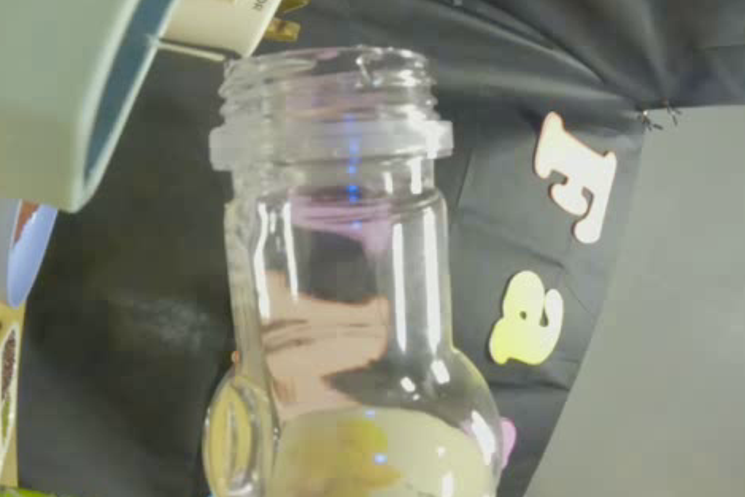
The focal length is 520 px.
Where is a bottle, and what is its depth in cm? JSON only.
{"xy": [351, 464], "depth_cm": 8.6}
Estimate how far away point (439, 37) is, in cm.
94.3
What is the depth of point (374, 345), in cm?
8.9
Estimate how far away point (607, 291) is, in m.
1.47
